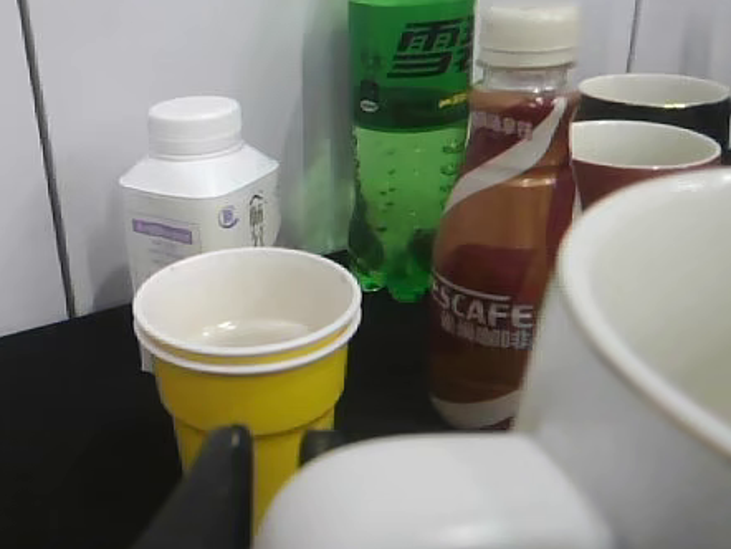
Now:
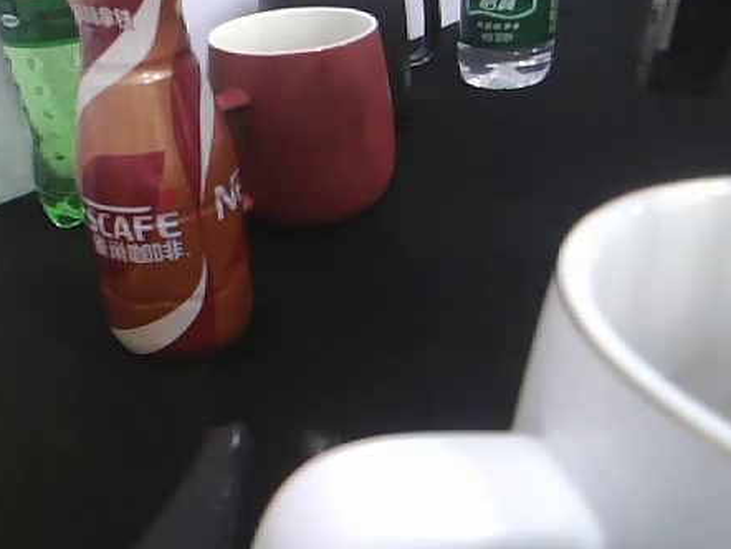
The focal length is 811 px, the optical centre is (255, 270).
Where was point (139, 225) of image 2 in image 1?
[494, 312]
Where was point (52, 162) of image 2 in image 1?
[374, 233]
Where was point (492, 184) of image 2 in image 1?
out of view
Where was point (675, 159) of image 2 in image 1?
out of view
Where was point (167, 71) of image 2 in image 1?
[551, 179]
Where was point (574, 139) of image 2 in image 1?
out of view
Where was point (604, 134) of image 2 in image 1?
out of view
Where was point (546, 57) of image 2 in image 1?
out of view
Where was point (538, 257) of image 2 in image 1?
out of view
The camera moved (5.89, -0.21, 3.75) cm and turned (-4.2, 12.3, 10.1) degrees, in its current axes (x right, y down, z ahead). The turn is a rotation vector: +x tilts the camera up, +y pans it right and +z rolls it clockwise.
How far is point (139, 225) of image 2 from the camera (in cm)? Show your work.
Match in image 1: (494, 312)
Lens distortion: small
Without the rotation = (494, 312) rotated by (4.2, -12.3, -10.1) degrees = (313, 226)
Parallax in x = 313 − 139 = 174 px
Pixels from centre = 313 − 255 = 58 px
Depth = (focal length × move right − pixels from centre × move ahead) / parallax = (811 × 5.89 − 58 × 3.75) / 174 = (4776.79 − 217.5) / 174 = 4559.29 / 174 = 26.2 cm
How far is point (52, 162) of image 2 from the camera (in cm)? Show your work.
Match in image 1: (374, 233)
Lens distortion: small
Without the rotation = (374, 233) rotated by (4.2, -12.3, -10.1) degrees = (186, 169)
Parallax in x = 186 − 52 = 134 px
Pixels from centre = 186 − 255 = -69 px
Depth = (focal length × move right − pixels from centre × move ahead) / parallax = (811 × 5.89 − (-69) × 3.75) / 134 = (4776.79 − (-258.75)) / 134 = 5035.54 / 134 = 37.6 cm
